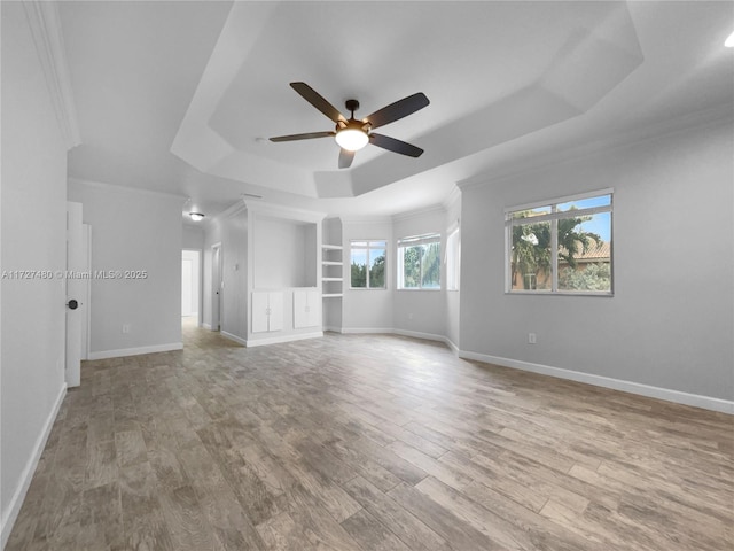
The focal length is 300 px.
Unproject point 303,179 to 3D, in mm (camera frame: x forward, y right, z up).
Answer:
(4992, -1063, 1599)

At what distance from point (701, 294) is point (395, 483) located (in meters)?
3.39

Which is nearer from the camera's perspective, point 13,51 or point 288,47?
point 13,51

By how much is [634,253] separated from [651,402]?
151 cm

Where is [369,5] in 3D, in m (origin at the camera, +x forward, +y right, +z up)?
(1.96, 0.02, 1.77)

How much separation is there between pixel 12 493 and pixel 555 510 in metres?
2.66

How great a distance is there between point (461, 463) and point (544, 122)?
3.14 metres

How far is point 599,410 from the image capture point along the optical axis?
9.02 ft

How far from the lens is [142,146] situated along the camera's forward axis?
3.47 m

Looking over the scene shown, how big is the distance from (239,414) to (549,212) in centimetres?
424

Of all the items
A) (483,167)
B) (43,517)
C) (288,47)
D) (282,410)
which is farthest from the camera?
(483,167)

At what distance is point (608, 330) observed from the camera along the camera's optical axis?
3348 mm

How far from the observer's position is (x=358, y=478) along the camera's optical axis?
1766 mm

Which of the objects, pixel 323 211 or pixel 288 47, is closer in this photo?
pixel 288 47

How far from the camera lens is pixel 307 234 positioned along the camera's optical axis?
7.05m

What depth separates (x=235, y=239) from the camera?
6.20 meters

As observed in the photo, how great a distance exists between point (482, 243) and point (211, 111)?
12.6ft

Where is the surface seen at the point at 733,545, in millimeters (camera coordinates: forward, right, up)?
(1328, 1628, -1200)

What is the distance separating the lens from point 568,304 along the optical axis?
12.0 feet

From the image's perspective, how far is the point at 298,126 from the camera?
134 inches

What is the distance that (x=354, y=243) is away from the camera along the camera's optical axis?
23.4 feet

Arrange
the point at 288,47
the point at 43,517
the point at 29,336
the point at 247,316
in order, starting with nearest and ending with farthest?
the point at 43,517 → the point at 29,336 → the point at 288,47 → the point at 247,316

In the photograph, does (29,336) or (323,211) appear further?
(323,211)
